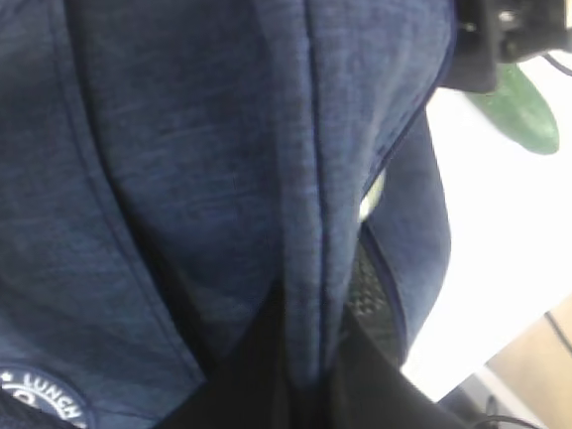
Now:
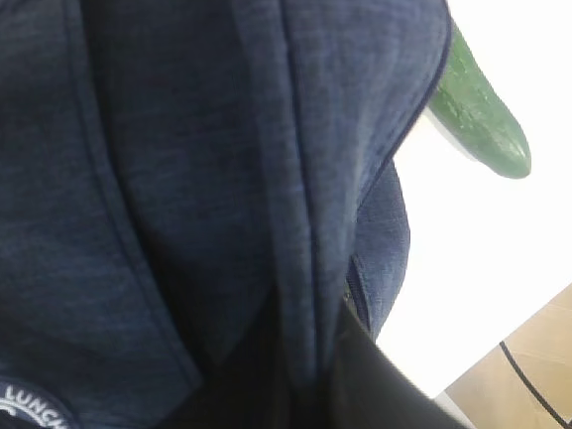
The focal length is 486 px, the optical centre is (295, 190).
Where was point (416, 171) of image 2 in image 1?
[460, 143]
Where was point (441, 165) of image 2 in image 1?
[485, 136]
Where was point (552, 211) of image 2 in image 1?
out of view
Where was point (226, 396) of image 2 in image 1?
on the gripper
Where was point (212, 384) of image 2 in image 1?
on the gripper
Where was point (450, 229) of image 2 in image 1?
[499, 197]
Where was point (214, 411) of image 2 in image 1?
on the gripper
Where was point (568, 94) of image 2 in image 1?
out of view
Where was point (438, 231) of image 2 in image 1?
[487, 200]
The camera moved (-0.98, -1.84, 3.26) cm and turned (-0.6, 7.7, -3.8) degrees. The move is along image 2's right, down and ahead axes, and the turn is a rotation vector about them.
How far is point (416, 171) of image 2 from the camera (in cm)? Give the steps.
Same point in image 1: (460, 143)
Lens distortion: small
Without the rotation = (460, 143) rotated by (0.6, -7.7, 3.8) degrees = (393, 148)
Parallax in x = 393 - 416 = -23 px
Pixels from centre = 393 - 295 = 98 px
Depth = (focal length * move right - pixels from centre * move ahead) / parallax = (486 * (-0.98) - 98 * 3.26) / (-23) = (-476.28 - 319.48) / (-23) = -795.76 / (-23) = 34.6 cm
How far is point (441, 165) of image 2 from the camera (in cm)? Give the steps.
Same point in image 1: (485, 136)
Lens distortion: small
Without the rotation = (485, 136) rotated by (0.6, -7.7, 3.8) degrees = (416, 143)
Parallax in x = 416 - 441 = -25 px
Pixels from centre = 416 - 295 = 121 px
Depth = (focal length * move right - pixels from centre * move ahead) / parallax = (486 * (-0.98) - 121 * 3.26) / (-25) = (-476.28 - 394.46) / (-25) = -870.74 / (-25) = 34.8 cm
